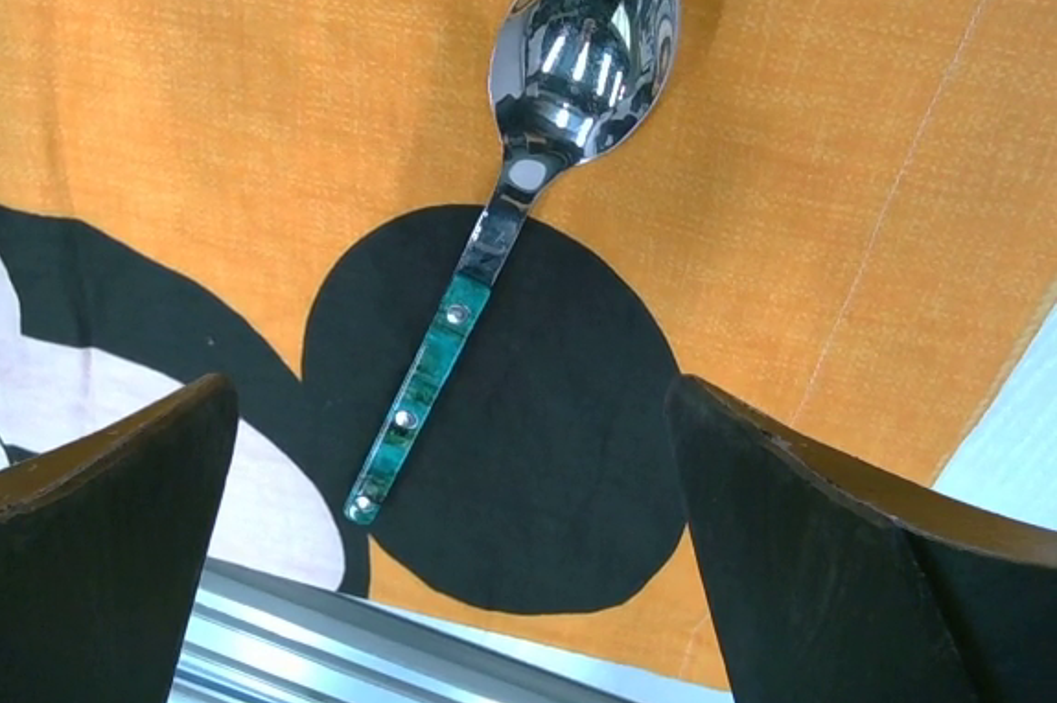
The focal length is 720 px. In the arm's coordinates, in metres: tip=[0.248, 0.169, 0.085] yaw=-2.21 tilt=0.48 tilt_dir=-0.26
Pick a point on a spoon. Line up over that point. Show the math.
Spoon: pixel (584, 50)
Going straight down, the gripper lands at: (495, 266)
Error right in the picture: about 0.021 m
Error up in the picture: about 0.062 m
Picture right, in the arm's axes = (cos(yaw), sin(yaw)) = (cos(-2.21), sin(-2.21)) = (-0.597, -0.803)
Picture up, in the arm's axes = (-sin(yaw), cos(yaw)) = (0.803, -0.597)
Move = error right * picture right + error up * picture up = 0.021 * (-0.597, -0.803) + 0.062 * (0.803, -0.597) = (0.037, -0.054) m
Goal = tip + move = (0.248, 0.169) + (0.037, -0.054) = (0.285, 0.115) m
Distance to move = sqrt(0.037^2 + (-0.054)^2) = 0.065 m
Lined up already (within 0.02 m)? 0.065 >= 0.02, so no
